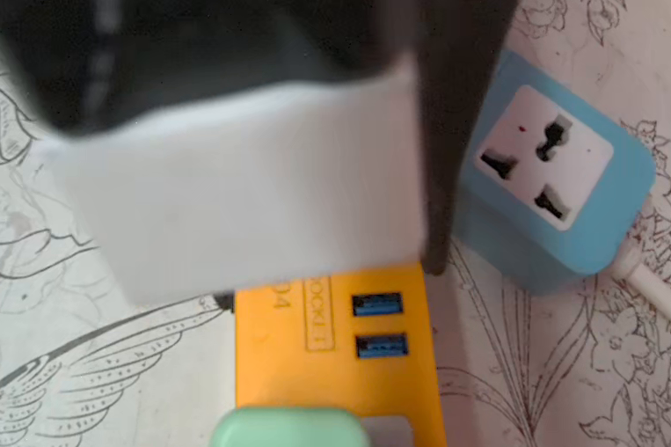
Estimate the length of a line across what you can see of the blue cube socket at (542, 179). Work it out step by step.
Physical size: about 5.6 cm
Edges: (489, 259), (591, 106)
Size in pixels = sqrt((591 - 489)^2 + (259 - 106)^2) = 184 px
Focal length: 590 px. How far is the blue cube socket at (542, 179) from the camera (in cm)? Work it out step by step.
Distance = focal length * physical size / size in pixels = 590 * 5.6 / 184 = 18.0 cm
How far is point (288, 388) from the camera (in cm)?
12.3
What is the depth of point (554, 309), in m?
0.198
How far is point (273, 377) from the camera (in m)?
0.124
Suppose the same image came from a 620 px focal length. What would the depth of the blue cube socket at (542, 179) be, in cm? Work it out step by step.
Distance = focal length * physical size / size in pixels = 620 * 5.6 / 184 = 18.9 cm
